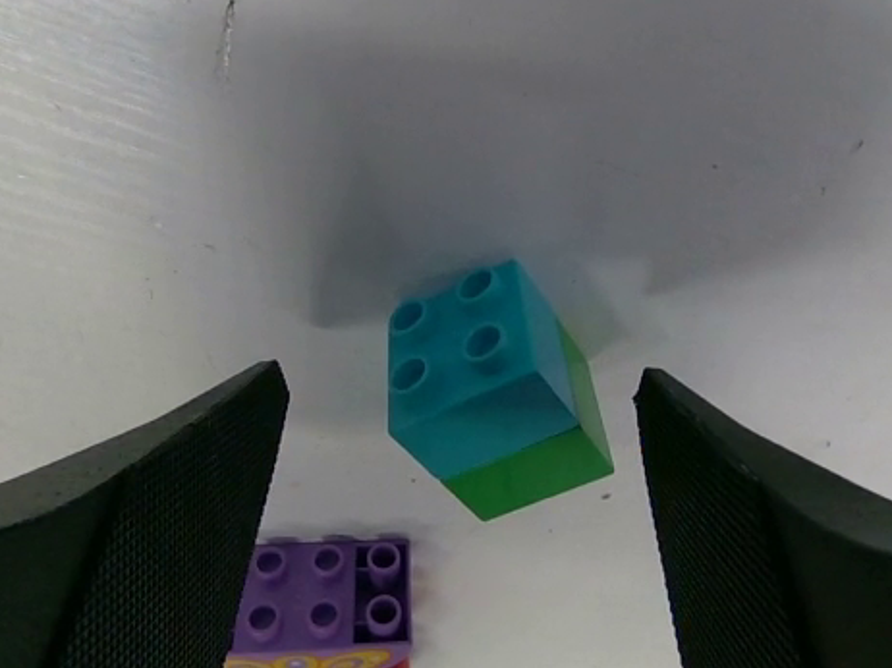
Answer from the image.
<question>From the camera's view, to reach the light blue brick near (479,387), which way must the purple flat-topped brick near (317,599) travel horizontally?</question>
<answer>Right</answer>
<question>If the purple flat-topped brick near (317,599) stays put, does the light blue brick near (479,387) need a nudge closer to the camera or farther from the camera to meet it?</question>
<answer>Farther</answer>
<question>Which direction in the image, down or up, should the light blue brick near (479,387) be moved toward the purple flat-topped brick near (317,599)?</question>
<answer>Down</answer>
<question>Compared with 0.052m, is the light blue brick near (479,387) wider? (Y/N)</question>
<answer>N</answer>
